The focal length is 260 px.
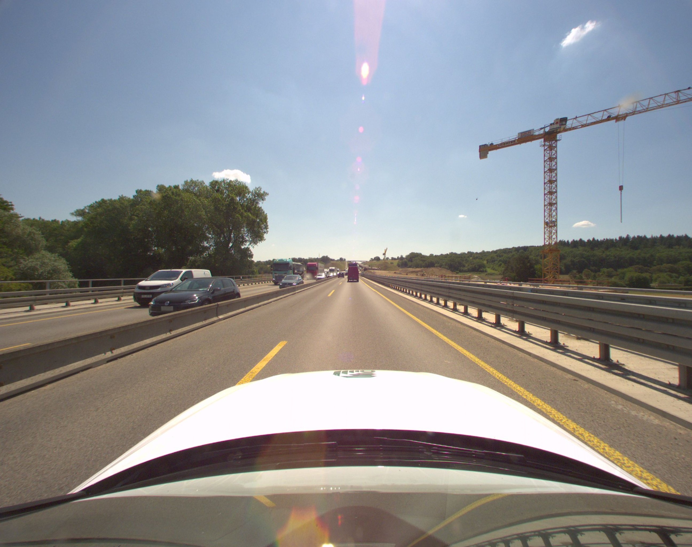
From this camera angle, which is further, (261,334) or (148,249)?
(148,249)

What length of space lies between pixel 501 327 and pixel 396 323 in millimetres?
2770

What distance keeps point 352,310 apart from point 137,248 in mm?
84808

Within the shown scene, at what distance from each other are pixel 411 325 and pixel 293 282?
61.3 feet

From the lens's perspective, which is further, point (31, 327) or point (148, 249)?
point (148, 249)

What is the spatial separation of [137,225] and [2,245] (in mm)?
26377

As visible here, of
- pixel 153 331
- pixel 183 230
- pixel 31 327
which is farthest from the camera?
pixel 183 230

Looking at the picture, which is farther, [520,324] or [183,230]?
[183,230]

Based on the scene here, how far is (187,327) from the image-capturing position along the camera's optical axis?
6864mm

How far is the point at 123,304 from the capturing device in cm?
1411

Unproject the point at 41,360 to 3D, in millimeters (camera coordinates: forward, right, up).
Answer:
(3666, -4379, -1242)

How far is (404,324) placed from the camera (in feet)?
24.8

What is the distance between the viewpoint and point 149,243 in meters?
62.5

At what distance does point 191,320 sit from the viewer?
23.5 ft

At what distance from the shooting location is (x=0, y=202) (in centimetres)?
4494

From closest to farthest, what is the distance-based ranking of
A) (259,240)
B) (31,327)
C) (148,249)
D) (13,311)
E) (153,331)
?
(153,331) < (31,327) < (13,311) < (259,240) < (148,249)

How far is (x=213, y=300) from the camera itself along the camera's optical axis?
394 inches

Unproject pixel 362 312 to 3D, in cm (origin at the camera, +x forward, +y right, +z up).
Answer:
(1013, 47, -157)

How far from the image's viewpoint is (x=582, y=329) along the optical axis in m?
4.25

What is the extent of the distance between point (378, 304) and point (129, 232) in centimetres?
8538

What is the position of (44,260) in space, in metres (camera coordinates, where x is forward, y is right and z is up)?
(43.37, -51.26, 1.88)

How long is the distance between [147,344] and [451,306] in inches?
403

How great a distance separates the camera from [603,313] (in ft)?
12.8
